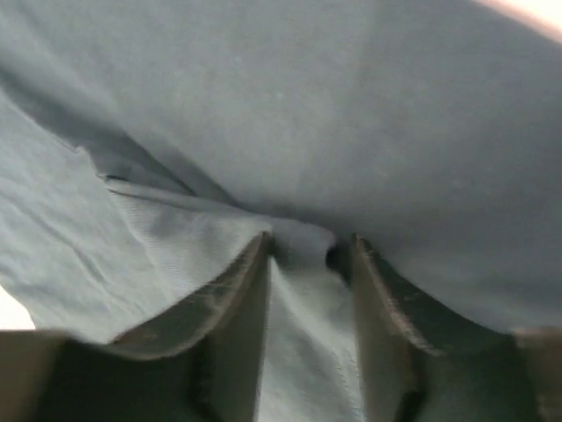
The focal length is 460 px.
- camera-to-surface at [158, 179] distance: 20.4cm.
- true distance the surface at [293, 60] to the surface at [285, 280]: 7.4cm.
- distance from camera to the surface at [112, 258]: 26.7cm.
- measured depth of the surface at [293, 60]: 14.5cm.
